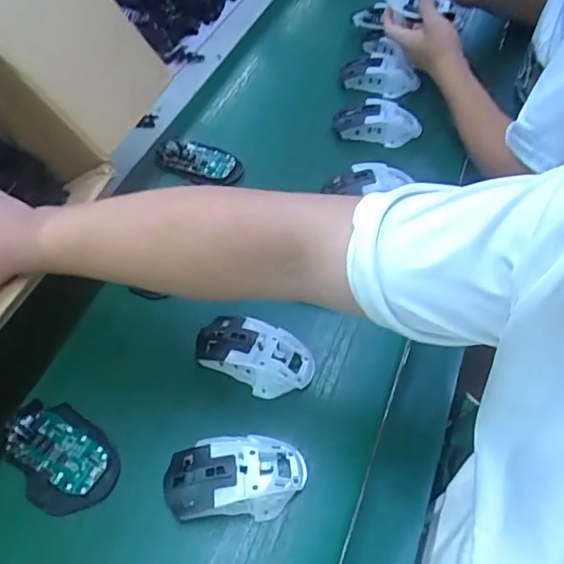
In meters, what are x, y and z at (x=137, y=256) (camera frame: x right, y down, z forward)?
(-0.109, -0.019, 0.407)

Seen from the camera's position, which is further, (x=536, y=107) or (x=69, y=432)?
(x=536, y=107)

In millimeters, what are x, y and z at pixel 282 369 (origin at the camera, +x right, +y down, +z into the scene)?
(0, 82, 508)

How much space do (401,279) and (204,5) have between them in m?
0.759

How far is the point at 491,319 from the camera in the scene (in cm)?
32.9

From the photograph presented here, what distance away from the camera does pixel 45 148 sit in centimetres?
55.1

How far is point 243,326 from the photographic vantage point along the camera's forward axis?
52.4cm

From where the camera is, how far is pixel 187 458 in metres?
0.465

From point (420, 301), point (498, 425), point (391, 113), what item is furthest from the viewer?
point (391, 113)

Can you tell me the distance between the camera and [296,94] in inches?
39.01

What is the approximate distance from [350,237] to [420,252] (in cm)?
4.8

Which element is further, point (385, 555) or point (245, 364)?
point (245, 364)

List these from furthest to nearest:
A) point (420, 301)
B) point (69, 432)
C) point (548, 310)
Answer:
point (69, 432) → point (420, 301) → point (548, 310)

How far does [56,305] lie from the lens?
0.680 m

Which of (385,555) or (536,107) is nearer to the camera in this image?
(385,555)

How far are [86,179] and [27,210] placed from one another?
0.330 ft

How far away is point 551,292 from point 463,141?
0.479m

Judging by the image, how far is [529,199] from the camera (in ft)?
0.980

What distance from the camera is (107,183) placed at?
0.523m

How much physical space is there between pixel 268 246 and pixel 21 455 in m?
0.297

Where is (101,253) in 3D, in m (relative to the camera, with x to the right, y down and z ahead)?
(-0.136, -0.022, 0.408)

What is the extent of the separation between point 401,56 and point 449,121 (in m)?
0.117

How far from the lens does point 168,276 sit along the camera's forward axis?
0.415 metres
